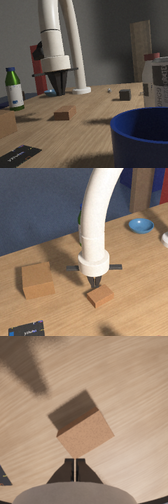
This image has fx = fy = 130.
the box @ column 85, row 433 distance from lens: 153 mm
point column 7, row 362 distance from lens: 141 mm
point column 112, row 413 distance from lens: 173 mm
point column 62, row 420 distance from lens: 170 mm
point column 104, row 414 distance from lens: 173 mm
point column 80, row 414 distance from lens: 170 mm
